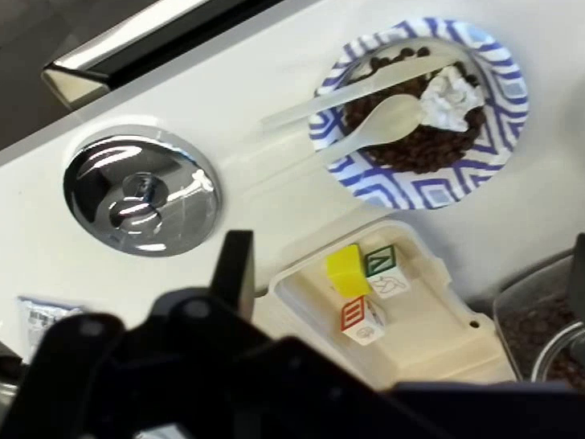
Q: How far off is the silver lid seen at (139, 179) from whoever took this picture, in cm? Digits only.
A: 47.7
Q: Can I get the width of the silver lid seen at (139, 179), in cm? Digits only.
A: 12.5
